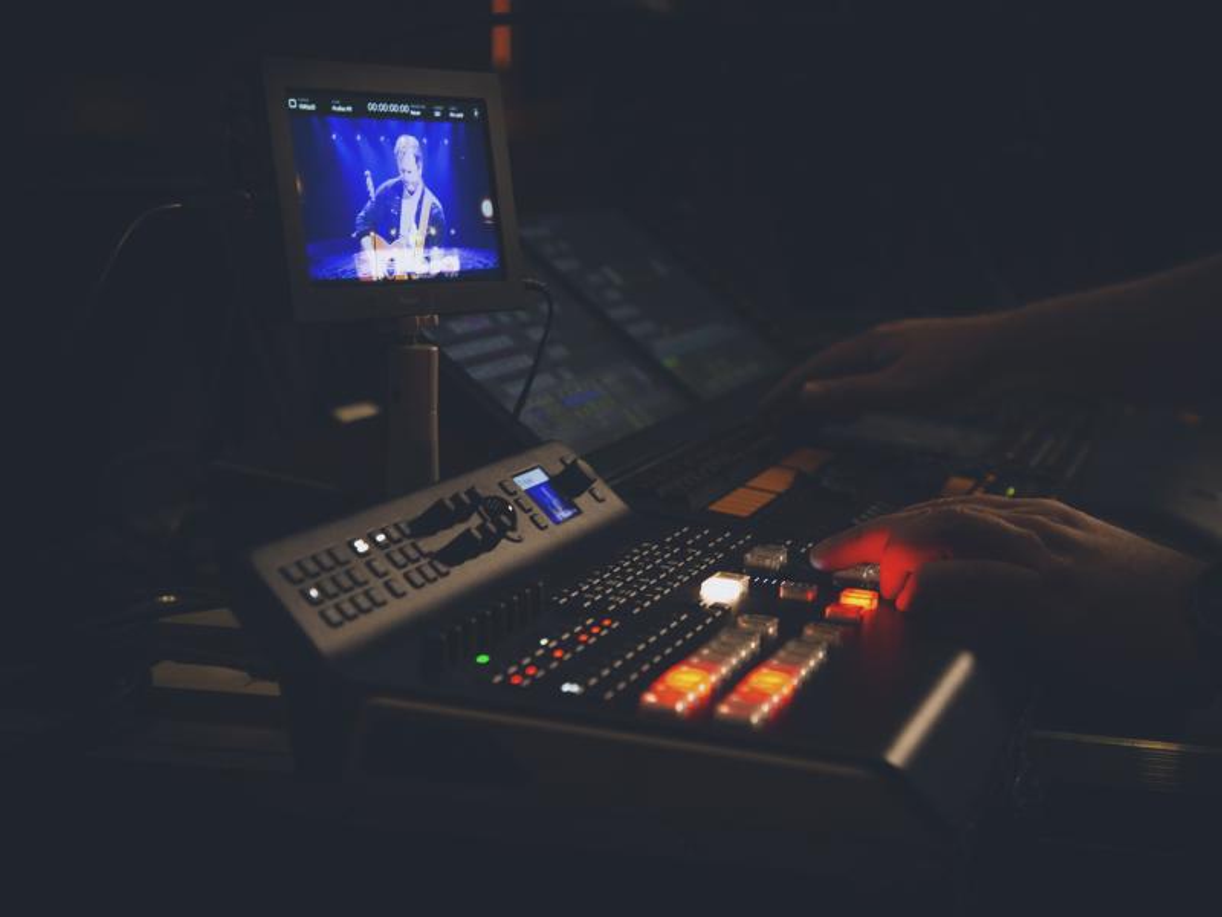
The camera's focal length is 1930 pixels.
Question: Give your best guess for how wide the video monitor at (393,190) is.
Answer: Width-wise, the video monitor at (393,190) comes in at 0.8 ft.

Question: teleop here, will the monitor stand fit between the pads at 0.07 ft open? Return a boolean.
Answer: False

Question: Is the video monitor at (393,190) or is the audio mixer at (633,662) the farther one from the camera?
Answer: Ranking the video monitor at (393,190) and the audio mixer at (633,662) by depth, the farther comes out as the video monitor.

